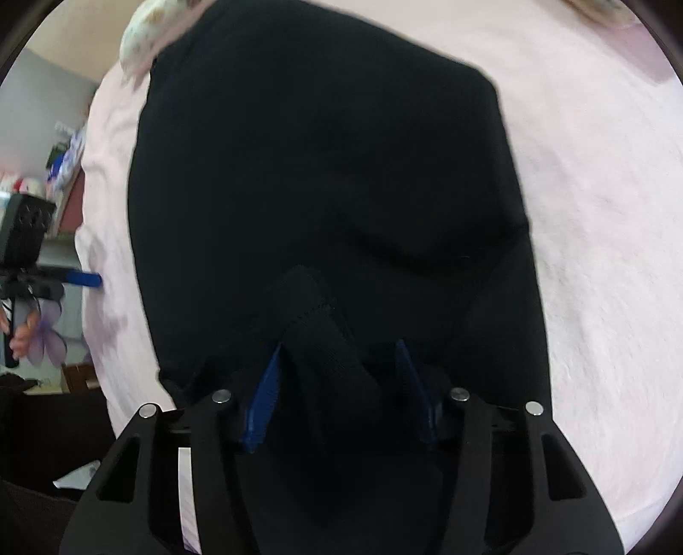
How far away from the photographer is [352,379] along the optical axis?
105 mm

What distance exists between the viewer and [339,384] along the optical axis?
0.11 metres

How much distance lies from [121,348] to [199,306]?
187mm

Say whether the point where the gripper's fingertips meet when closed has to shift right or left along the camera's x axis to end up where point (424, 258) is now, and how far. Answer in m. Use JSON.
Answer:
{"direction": "right", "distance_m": 0.034}

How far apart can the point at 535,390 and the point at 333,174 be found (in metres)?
0.14

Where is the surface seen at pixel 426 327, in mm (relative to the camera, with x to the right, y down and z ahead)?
(36, 20, 106)

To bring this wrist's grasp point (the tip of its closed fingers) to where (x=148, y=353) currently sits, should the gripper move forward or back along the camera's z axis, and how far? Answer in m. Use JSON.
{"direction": "forward", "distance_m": 0.057}

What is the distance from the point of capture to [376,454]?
0.10 meters

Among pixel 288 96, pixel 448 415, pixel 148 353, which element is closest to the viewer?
pixel 448 415

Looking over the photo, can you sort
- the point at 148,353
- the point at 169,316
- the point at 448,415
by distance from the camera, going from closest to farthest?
the point at 448,415
the point at 169,316
the point at 148,353

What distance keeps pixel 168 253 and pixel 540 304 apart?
218 mm

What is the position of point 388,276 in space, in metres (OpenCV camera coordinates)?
(0.020, -0.002, 0.111)

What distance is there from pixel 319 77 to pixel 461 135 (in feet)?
0.28

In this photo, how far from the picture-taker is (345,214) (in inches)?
4.58

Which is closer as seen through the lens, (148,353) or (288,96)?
(288,96)

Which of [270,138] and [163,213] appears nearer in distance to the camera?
[270,138]

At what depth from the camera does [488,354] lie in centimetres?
9.9

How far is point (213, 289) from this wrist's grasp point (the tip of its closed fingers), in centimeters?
8.1

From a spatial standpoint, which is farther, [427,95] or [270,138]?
[270,138]

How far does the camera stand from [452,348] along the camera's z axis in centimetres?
10.3

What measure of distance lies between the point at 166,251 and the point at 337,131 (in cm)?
13.3

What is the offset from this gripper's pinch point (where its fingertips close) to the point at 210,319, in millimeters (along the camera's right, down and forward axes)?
(-78, -14, 11)

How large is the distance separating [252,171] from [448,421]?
14.8 centimetres

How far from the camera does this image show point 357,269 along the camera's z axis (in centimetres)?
11.5

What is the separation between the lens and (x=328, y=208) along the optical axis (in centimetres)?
11.9

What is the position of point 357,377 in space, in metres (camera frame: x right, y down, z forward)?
(0.007, 0.041, 0.105)

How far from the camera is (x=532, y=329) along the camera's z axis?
0.10m
